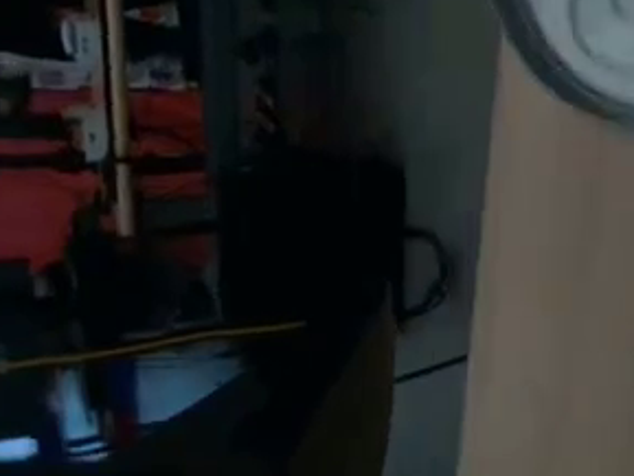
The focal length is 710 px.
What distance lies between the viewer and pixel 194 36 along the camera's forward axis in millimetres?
2335

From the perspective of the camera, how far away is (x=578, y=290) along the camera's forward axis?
6.04 inches

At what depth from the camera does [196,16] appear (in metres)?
2.289

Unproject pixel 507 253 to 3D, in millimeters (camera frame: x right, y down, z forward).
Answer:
(49, 4, 180)

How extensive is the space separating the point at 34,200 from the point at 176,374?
78.9cm

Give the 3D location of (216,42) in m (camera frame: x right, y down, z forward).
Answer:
(-0.294, -0.594, 2.233)

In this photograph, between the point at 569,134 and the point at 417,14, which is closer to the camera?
the point at 569,134

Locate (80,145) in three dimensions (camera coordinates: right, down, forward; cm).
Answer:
(-76.2, -31.2, 255.5)

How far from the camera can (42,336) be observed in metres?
2.798

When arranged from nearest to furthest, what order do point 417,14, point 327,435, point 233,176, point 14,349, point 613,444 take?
point 327,435
point 613,444
point 417,14
point 233,176
point 14,349

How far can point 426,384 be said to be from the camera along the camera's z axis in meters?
2.042

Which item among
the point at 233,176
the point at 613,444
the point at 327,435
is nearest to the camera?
the point at 327,435

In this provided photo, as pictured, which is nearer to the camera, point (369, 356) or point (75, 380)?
point (369, 356)

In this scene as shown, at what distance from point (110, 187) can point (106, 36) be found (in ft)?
1.485

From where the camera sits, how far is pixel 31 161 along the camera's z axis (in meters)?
2.596

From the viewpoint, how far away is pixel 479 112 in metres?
1.635

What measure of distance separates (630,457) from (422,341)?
191.0 cm

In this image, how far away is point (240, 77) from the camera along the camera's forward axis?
231.6 cm

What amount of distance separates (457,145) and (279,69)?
979 mm

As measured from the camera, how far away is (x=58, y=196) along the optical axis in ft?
8.811

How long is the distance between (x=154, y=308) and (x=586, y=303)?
253.7 centimetres

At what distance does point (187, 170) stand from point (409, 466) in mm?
1160
